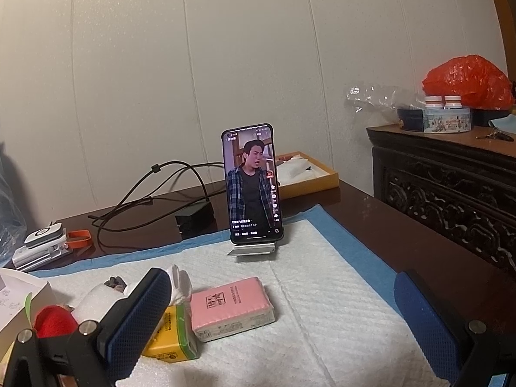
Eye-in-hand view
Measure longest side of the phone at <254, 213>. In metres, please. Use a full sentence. Physically, the phone at <254, 213> is about 0.160m in length.
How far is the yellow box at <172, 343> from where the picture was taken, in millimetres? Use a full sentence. From the lens, the yellow box at <172, 343> is about 177mm away.
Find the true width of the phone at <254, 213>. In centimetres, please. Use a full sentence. Width-wise, the phone at <254, 213> comes in at 7.1cm.
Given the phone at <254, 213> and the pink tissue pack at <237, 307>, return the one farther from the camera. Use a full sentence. Checking the phone at <254, 213> against the pink tissue pack at <237, 307>, the farther from the camera turns out to be the phone.
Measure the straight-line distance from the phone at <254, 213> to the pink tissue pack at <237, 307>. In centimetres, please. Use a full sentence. The estimated distance from the pink tissue pack at <237, 307> to the phone at <254, 213> is 16.0cm.
